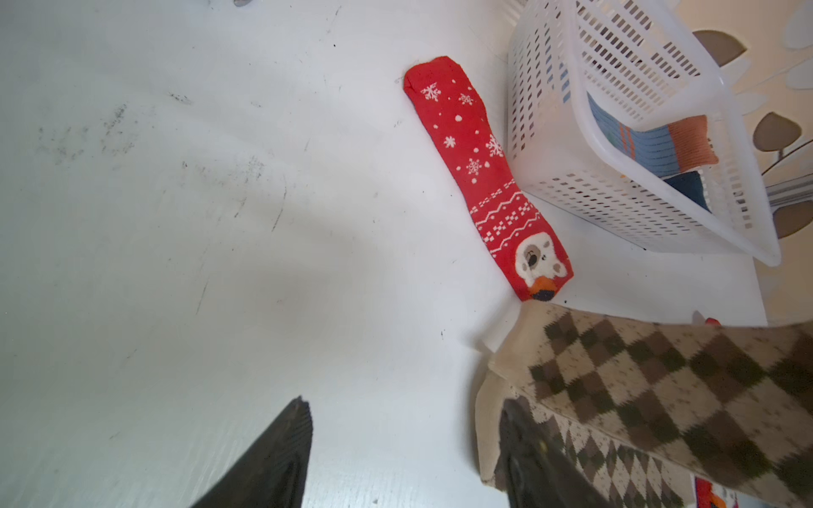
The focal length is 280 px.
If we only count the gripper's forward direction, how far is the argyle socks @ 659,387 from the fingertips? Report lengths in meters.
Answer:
Approximately 0.040 meters.
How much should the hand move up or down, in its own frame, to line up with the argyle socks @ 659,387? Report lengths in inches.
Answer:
Move the gripper 1.5 inches down.
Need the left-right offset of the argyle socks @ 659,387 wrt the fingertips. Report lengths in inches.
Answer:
From here, 5.3 inches right.
